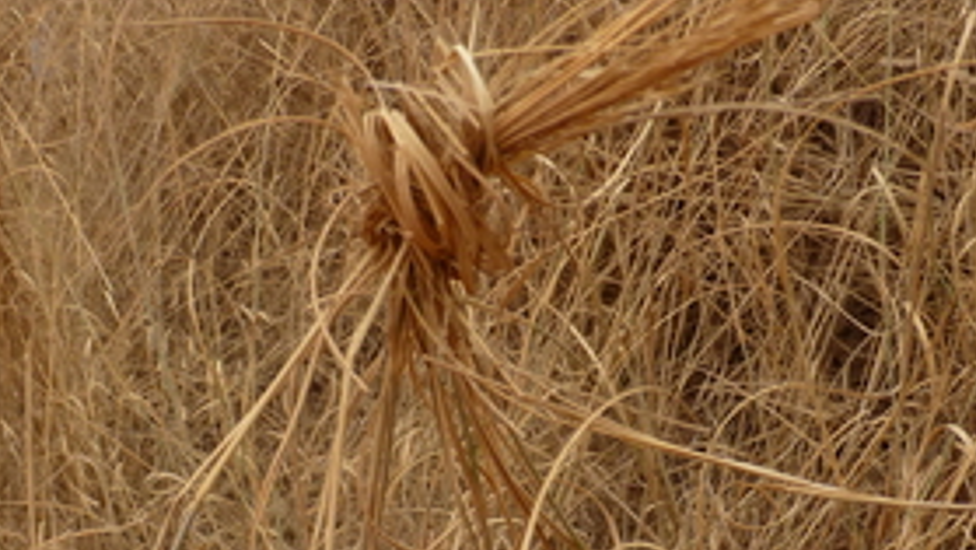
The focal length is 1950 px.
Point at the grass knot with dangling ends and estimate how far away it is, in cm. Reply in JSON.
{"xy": [435, 176], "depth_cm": 72.5}
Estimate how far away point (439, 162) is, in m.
0.732
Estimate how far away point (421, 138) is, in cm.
73.2
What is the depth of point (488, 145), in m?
0.729
